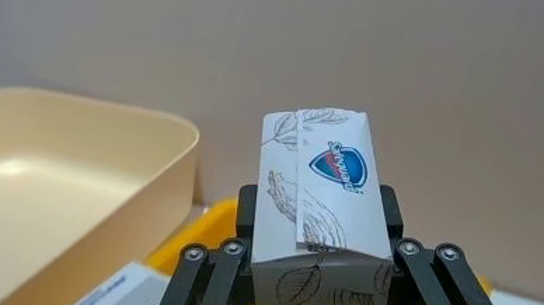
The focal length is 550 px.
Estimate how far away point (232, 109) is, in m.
0.469
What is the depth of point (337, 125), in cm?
16.6
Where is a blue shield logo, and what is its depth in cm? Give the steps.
Location: (342, 165)
Opposite edges: (322, 153), (366, 178)
Size in the image = √((366 − 322)² + (178 − 153)²) = 51 px
Physical size ≈ 1.4 cm
Depth = focal length × physical size / size in the image = 550 × 1.4 / 51 = 15.1 cm
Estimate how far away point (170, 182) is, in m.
0.415
